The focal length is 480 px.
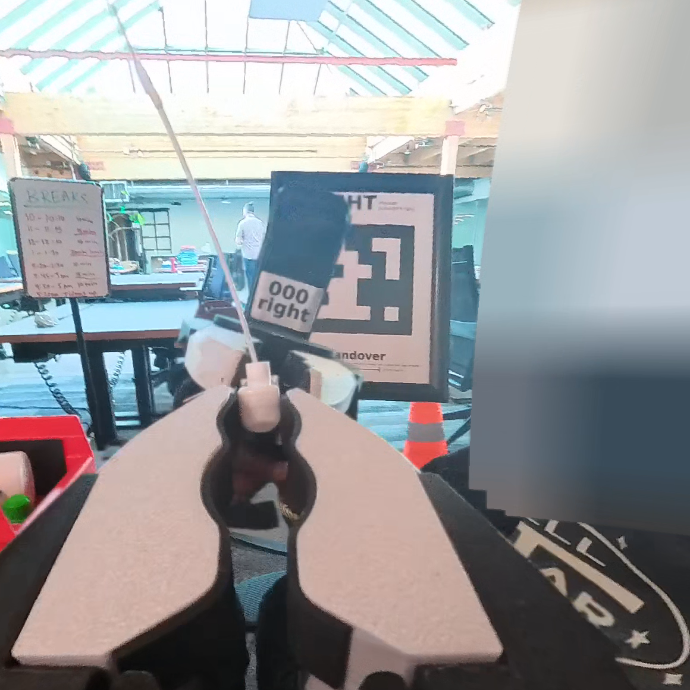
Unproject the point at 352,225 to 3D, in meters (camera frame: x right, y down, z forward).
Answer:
(-0.002, -0.149, 0.706)

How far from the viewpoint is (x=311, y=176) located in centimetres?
71.0

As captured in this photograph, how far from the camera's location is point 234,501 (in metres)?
0.238

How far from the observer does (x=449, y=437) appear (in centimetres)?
263.0

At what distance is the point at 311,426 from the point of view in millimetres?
107

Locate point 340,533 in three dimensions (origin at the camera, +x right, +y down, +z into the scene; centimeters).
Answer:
(-0.1, 3.3, 7.8)

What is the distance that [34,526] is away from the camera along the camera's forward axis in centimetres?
7.0

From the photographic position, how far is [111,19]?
5.267 m

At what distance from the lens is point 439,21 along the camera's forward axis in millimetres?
5779

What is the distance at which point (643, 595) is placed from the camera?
0.252 m

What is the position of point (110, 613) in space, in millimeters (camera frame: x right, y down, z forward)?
(-33, 38, 57)

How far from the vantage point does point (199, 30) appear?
5.399 m

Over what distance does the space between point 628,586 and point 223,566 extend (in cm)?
26.9
